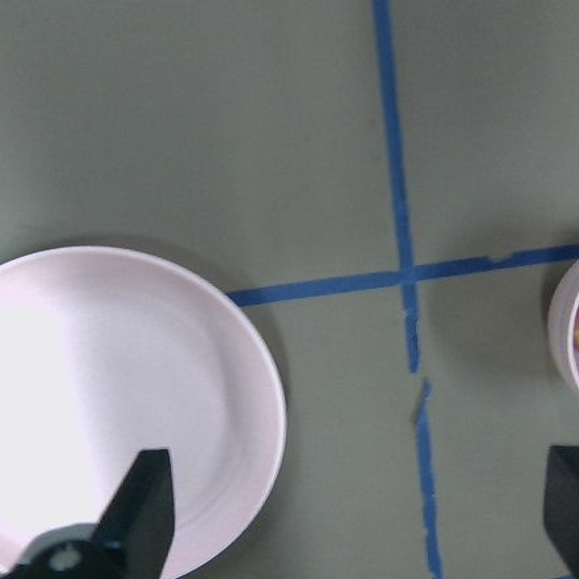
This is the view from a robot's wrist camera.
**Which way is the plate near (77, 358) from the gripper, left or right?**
Left

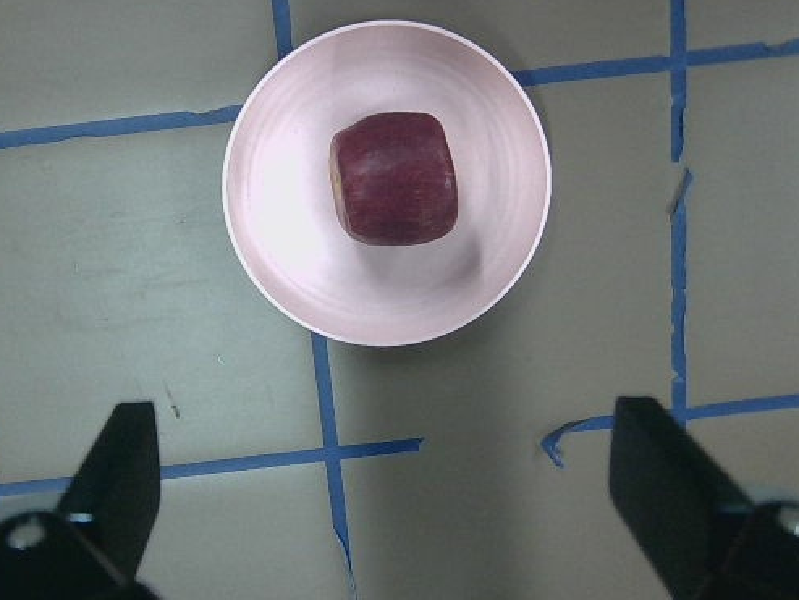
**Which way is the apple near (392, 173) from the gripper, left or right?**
Right

